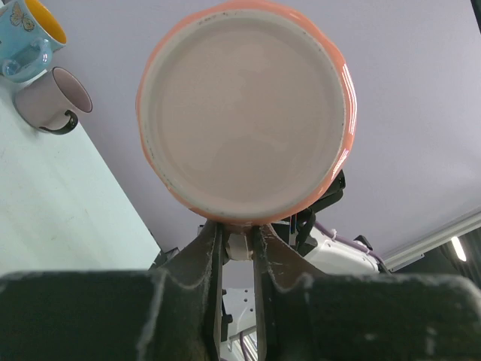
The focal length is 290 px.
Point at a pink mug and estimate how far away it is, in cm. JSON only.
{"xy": [246, 103], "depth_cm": 10.7}
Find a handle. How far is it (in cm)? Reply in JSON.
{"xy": [17, 71], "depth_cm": 46.5}
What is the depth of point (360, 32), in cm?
67.3
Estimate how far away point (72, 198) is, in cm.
50.3
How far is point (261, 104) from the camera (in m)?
0.107
